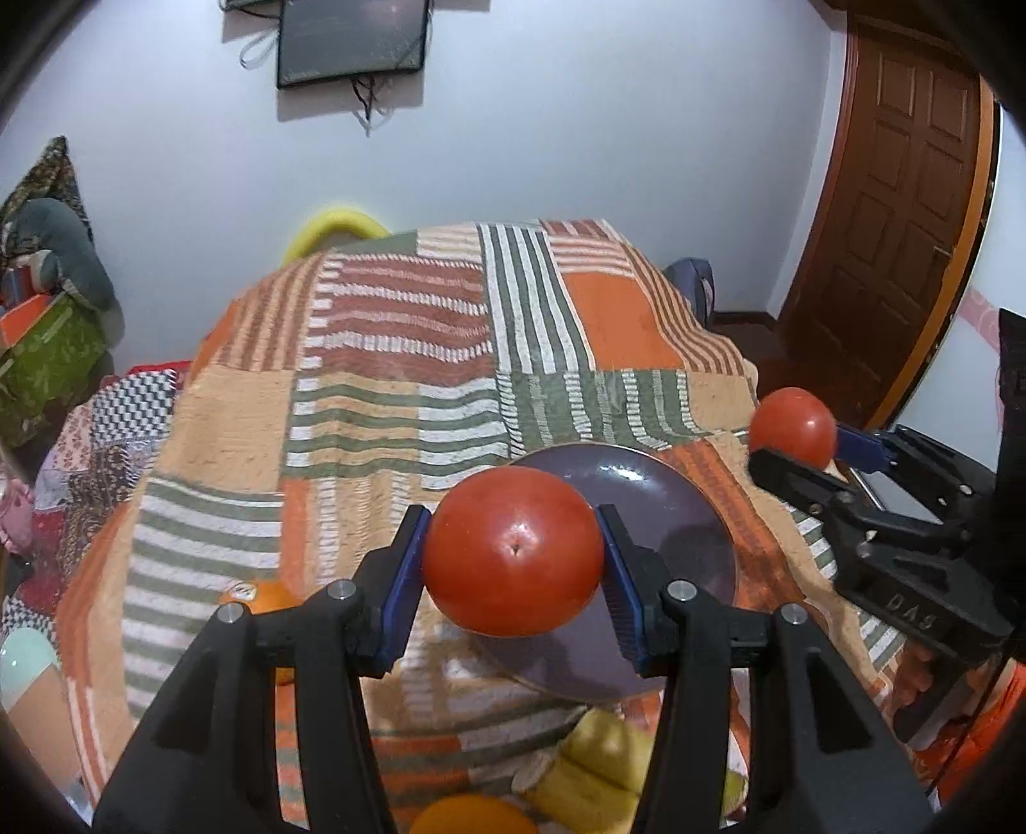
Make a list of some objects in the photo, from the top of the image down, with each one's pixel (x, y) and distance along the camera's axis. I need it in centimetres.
yellow ring: [329, 222], 95.0 cm
orange fruit: [261, 596], 17.6 cm
dark gray plate: [581, 660], 19.8 cm

